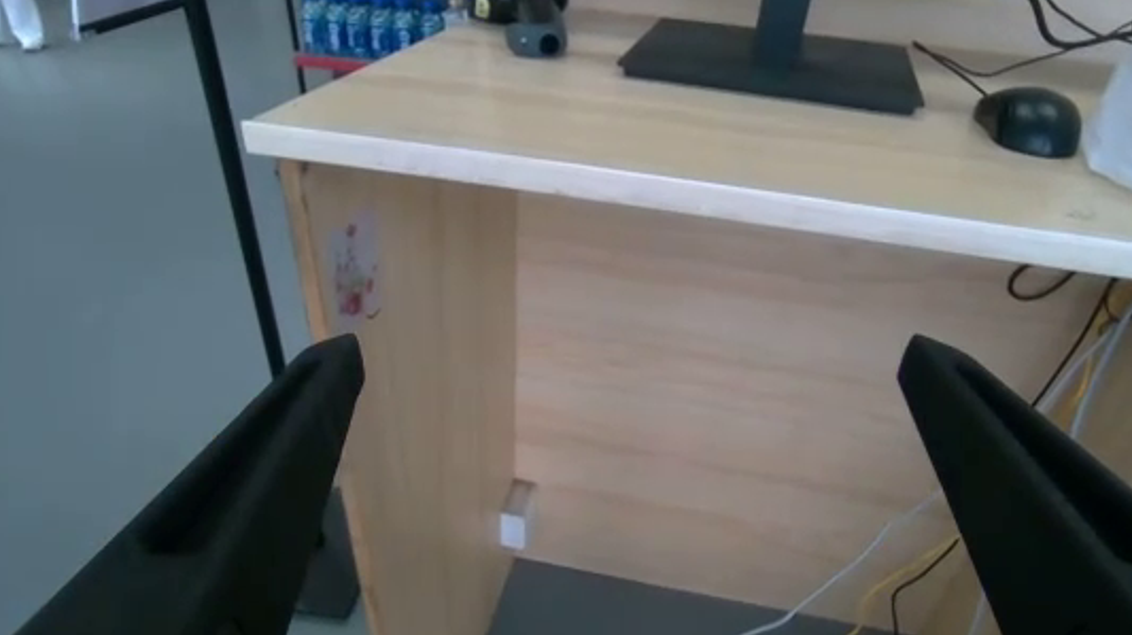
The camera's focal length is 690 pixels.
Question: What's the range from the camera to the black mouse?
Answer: roughly 17.4 inches

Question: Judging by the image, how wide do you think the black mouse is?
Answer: roughly 2.6 inches

